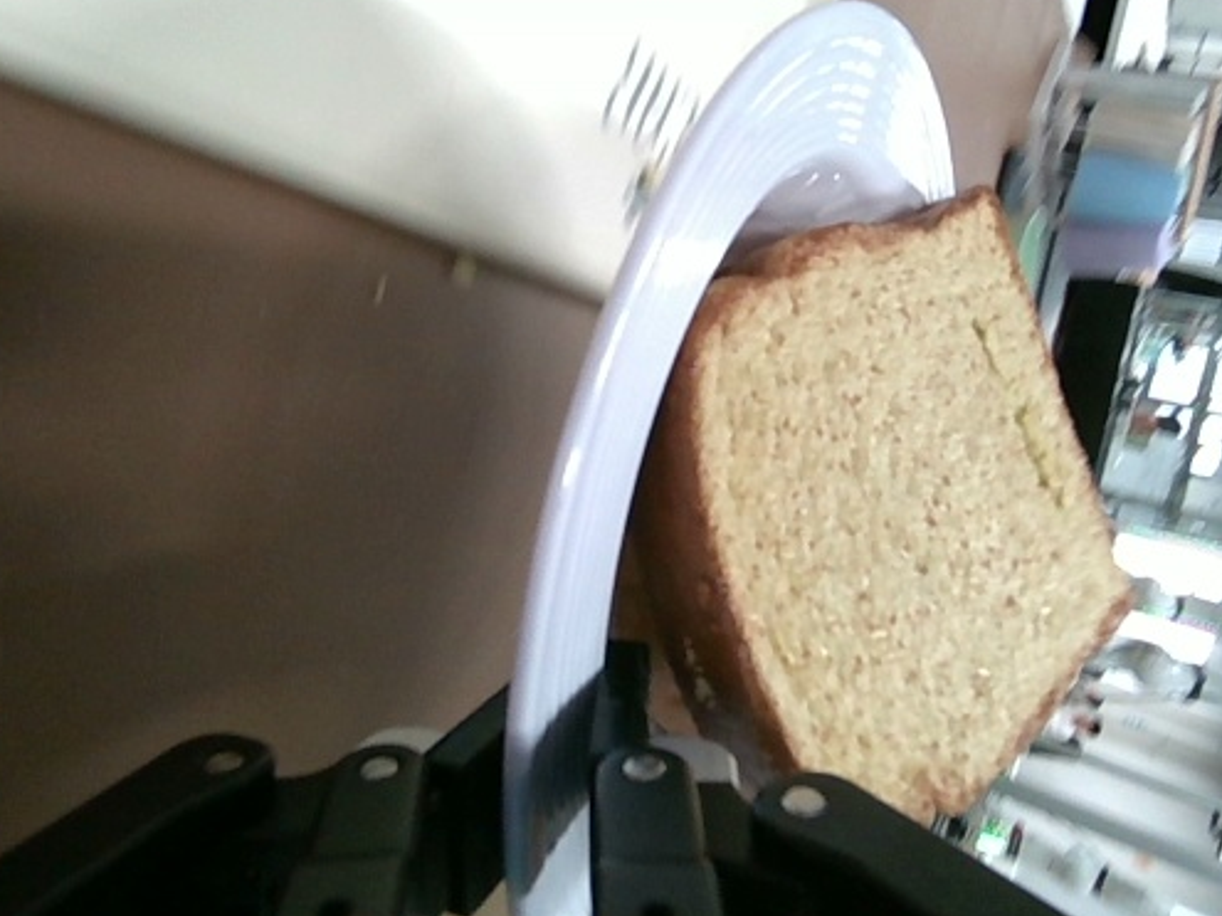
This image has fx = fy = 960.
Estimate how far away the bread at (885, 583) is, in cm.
18.9
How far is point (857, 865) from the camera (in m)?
0.099
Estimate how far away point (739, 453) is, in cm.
16.4
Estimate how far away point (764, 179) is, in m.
0.158
